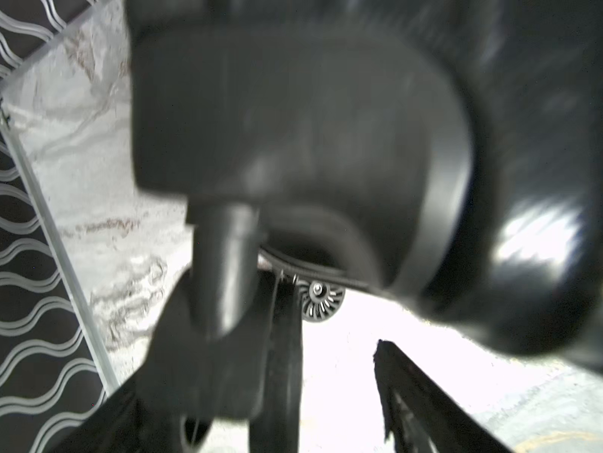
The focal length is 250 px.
Is distance camera to the wheel at (320, 301) smaller than 0.54 m? Yes or no? Yes
The surface at (563, 384) is how far from the camera? Give it in m. Close to 0.239 m.
What is the distance between the camera and the surface at (52, 140)? Give it in m. Approximately 0.290 m.
